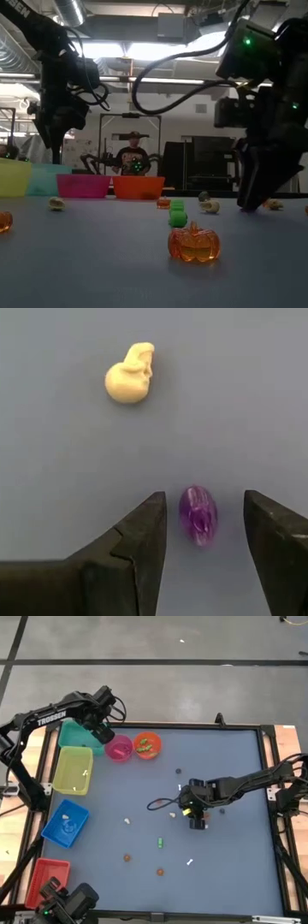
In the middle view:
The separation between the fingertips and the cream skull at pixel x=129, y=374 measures 0.058 metres.
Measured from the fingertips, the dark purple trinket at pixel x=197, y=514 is 0.005 metres away.
